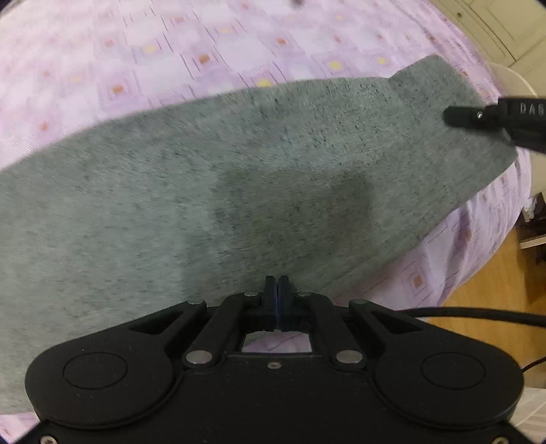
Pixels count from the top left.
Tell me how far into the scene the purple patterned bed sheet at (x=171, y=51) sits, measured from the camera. It's roughly 19.0 cm from the lens.
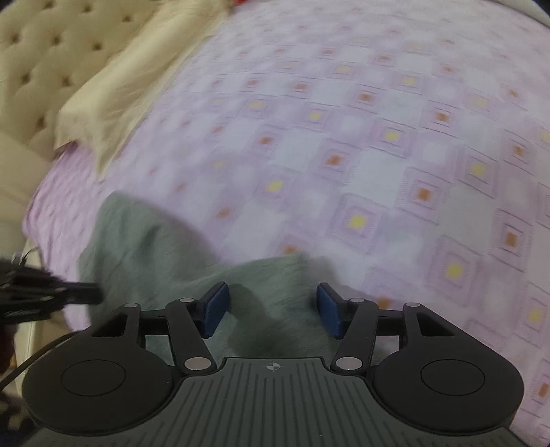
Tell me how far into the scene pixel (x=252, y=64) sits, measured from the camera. It's roughly 35.4 cm from the lens.
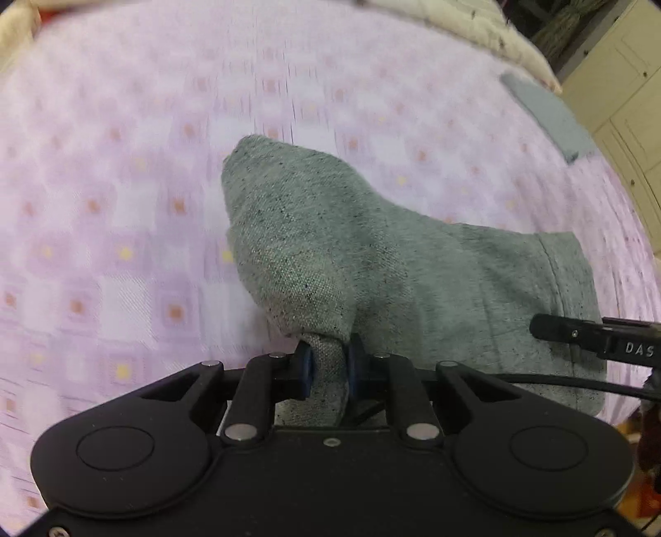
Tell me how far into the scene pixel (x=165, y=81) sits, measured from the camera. It's roughly 28.1 cm from the lens.
